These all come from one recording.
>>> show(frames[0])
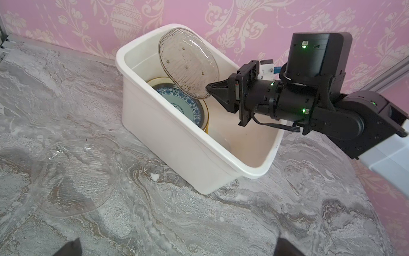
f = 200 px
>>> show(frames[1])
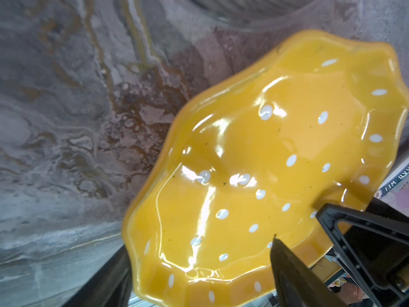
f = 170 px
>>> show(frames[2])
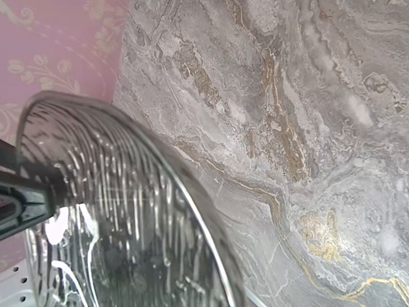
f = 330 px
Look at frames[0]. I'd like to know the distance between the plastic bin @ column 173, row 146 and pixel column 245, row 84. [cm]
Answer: 17.6
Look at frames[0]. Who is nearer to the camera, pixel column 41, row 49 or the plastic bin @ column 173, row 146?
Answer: plastic bin @ column 173, row 146
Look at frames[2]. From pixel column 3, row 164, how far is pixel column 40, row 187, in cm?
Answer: 3.8
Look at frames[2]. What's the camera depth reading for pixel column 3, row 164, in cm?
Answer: 18.8
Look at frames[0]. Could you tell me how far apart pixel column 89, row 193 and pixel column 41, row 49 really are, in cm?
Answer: 39.7
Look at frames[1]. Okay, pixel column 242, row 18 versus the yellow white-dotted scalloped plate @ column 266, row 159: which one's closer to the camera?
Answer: pixel column 242, row 18
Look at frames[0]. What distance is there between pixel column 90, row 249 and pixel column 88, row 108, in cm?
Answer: 29.2
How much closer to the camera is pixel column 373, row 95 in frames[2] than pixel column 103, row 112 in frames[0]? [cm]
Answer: 18.8
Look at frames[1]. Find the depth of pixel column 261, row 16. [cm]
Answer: 7.4
